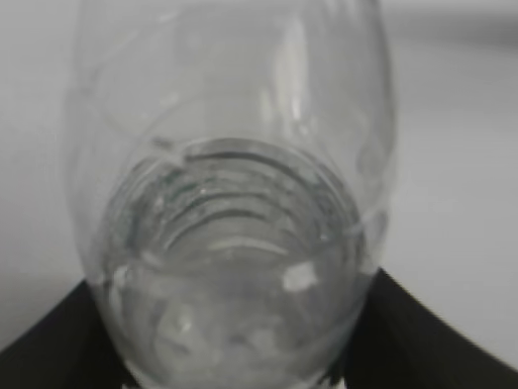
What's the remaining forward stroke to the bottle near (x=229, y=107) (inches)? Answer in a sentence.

Looking down the gripper's axis, the fingertips are behind the bottle near (x=229, y=107) by 6.3 in.

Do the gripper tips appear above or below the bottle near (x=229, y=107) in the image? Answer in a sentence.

In the image, the gripper tips are below the bottle near (x=229, y=107).

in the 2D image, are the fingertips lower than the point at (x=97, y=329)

No.

